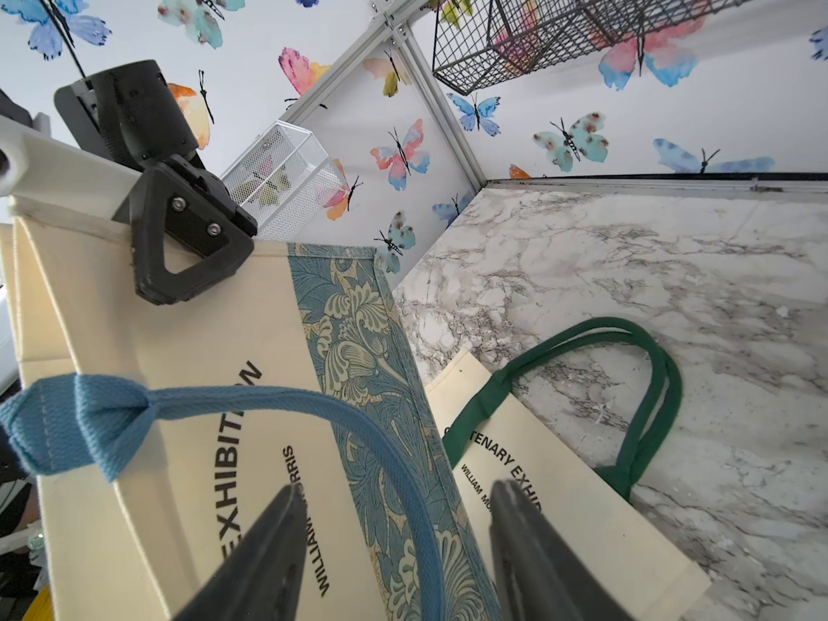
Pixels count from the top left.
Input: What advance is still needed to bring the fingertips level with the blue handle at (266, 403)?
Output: That'd be 6.4 cm.
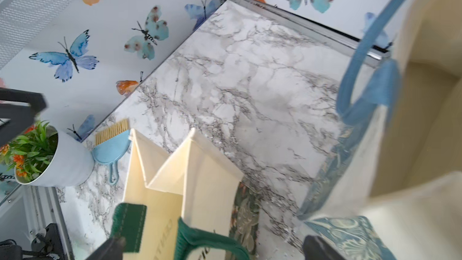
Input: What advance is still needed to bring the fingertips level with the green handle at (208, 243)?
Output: That'd be 5.1 cm.
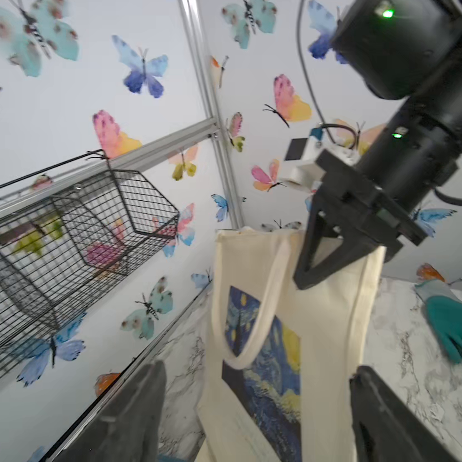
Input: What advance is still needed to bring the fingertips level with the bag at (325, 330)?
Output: That'd be 10.6 cm.
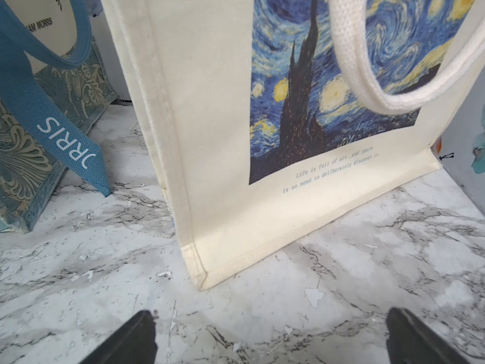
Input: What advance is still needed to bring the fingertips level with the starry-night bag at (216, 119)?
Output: That'd be 8.1 cm.
